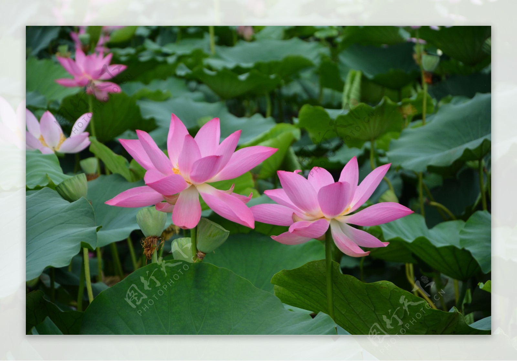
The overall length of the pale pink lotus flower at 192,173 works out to 22.0 cm.
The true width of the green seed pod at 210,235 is 3.9 cm.
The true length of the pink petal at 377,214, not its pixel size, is 9.3 cm.
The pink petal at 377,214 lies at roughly 89.8 cm from the camera.
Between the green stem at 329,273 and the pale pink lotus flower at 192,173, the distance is 22.1 cm.
